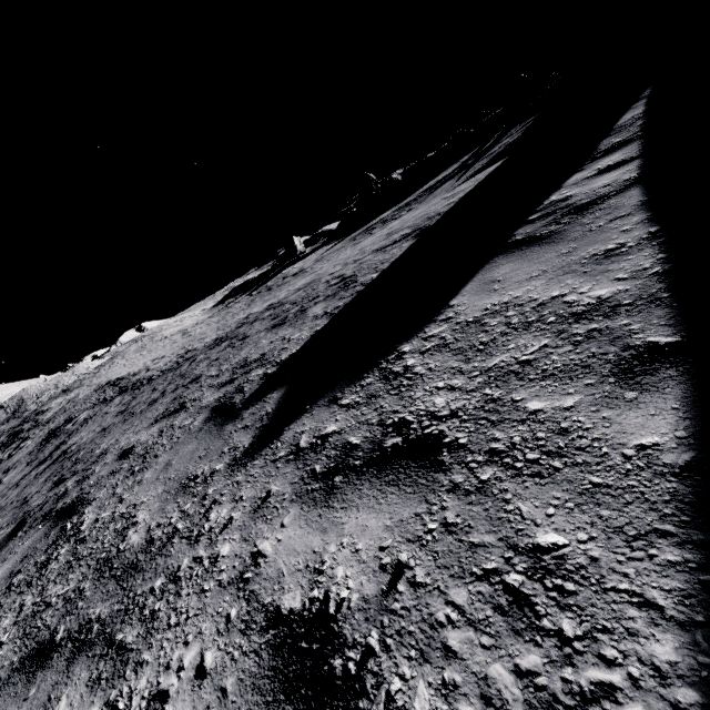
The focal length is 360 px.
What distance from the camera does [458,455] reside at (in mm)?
1831

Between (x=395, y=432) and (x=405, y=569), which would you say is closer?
(x=405, y=569)

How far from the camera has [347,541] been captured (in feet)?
5.75

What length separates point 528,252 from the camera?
3617 mm

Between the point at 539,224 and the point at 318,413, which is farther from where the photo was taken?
the point at 539,224

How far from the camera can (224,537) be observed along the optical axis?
235 cm

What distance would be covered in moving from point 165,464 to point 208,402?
1.59 meters

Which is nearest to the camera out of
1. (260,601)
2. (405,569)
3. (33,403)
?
(405,569)

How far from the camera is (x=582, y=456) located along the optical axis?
4.77 feet

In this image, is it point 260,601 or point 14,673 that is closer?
point 260,601

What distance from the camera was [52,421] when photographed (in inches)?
811

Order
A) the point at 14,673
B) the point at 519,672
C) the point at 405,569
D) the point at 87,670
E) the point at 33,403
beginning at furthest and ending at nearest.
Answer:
the point at 33,403, the point at 14,673, the point at 87,670, the point at 405,569, the point at 519,672

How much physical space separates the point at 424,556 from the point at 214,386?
5.86 metres

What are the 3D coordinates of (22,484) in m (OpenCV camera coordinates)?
(-9.34, 3.63, 9.98)

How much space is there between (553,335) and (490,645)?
5.71 feet

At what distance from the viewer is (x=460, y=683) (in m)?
1.06

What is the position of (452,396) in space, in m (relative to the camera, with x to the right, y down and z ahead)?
(0.62, 0.27, 2.28)

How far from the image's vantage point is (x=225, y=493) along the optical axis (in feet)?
9.37

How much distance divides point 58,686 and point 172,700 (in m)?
1.08

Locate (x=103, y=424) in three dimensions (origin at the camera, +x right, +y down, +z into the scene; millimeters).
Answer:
(-8261, 2280, 11672)

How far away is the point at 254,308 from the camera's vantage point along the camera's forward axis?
20188 millimetres

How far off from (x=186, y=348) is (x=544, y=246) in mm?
19886

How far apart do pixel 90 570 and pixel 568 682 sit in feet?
11.8
